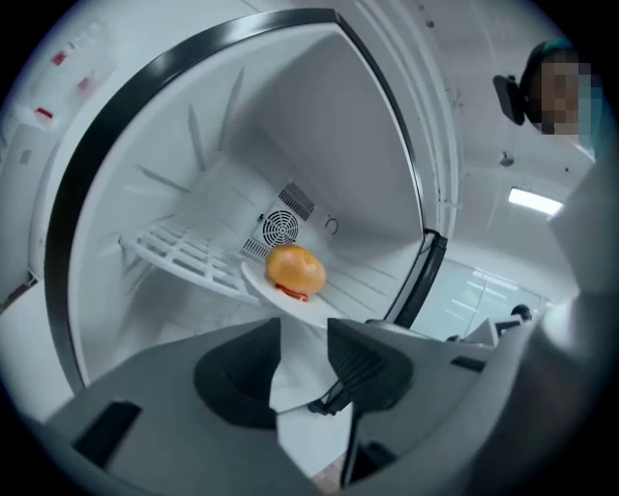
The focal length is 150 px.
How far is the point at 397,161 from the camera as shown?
0.151 m

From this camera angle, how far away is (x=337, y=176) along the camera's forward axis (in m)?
0.248

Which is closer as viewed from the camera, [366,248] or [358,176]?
[358,176]

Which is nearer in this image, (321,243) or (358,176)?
(358,176)

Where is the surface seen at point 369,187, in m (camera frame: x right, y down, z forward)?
(0.100, -0.101, 0.225)

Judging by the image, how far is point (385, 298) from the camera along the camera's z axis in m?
0.266

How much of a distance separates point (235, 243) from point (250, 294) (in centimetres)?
13.8

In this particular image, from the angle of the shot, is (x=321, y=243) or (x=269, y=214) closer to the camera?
(x=269, y=214)

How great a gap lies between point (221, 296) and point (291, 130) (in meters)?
0.316

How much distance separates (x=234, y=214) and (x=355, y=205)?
0.240 m

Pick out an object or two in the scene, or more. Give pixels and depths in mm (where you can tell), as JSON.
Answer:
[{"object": "plate", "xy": [267, 287]}, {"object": "white wire shelf", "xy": [179, 253]}, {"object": "round fan vent", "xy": [279, 228], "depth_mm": 279}, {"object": "food", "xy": [294, 271]}]

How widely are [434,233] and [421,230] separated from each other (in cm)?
6.1

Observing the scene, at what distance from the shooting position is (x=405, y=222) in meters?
0.245

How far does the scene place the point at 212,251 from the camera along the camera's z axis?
0.611 ft

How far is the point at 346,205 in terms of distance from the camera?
32.2cm

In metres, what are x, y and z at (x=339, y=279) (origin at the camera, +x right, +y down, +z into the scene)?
(0.073, 0.078, 0.349)

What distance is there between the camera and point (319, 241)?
13.91 inches

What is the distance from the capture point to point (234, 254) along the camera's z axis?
9.54 inches
